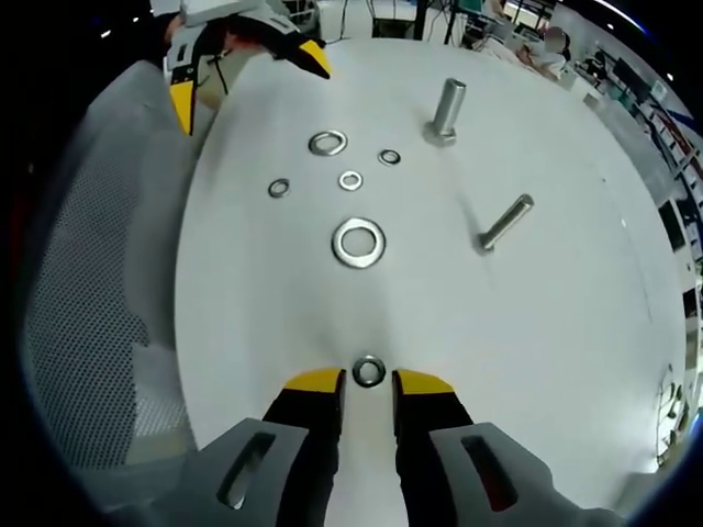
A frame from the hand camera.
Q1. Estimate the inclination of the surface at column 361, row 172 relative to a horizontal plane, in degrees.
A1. 0 deg.

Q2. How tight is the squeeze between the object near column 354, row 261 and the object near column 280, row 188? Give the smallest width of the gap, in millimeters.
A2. 53 mm.

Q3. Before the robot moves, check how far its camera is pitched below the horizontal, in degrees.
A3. 69 deg.

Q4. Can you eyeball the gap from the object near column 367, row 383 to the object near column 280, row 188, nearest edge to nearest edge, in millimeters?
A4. 127 mm.

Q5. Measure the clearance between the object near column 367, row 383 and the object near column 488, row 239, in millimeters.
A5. 101 mm.

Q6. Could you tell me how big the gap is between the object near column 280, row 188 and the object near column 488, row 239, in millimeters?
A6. 145 mm.

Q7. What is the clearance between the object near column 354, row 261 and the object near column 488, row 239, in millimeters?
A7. 67 mm.

